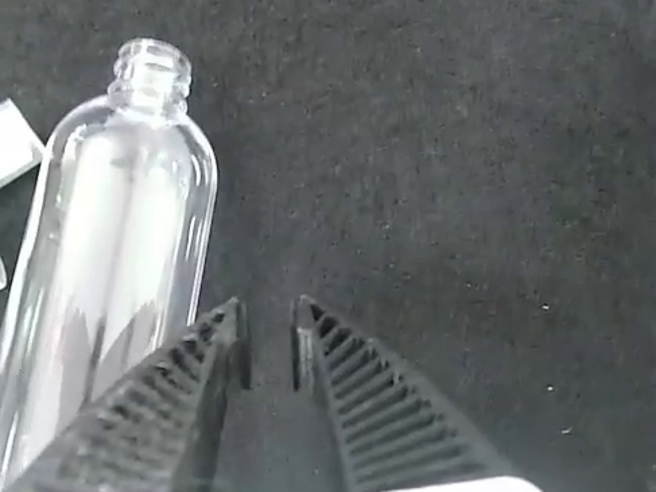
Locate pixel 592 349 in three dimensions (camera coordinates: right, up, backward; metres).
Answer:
(0.074, -0.029, -0.177)

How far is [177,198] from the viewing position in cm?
13.9

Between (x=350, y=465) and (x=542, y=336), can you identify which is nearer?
(x=350, y=465)

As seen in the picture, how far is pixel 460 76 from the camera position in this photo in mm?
186

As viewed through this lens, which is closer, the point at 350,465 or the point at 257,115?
the point at 350,465

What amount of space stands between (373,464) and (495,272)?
9.8 cm

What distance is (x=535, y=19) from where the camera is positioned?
0.19 meters

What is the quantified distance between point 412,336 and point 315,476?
0.05 m

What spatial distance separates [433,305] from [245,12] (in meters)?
0.10

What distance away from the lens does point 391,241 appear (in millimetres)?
176

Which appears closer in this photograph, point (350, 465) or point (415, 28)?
point (350, 465)

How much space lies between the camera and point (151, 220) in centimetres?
13.8

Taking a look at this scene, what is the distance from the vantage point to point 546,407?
0.17 m

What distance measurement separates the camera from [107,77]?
0.18 metres

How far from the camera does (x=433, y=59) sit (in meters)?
0.19

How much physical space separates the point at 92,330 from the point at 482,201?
11.2 cm

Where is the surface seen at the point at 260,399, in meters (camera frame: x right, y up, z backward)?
(-0.018, -0.042, -0.166)

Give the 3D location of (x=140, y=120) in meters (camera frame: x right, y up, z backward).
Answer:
(-0.043, 0.029, -0.139)

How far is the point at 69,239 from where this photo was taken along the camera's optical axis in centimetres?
13.6

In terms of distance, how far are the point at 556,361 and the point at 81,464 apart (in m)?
0.13
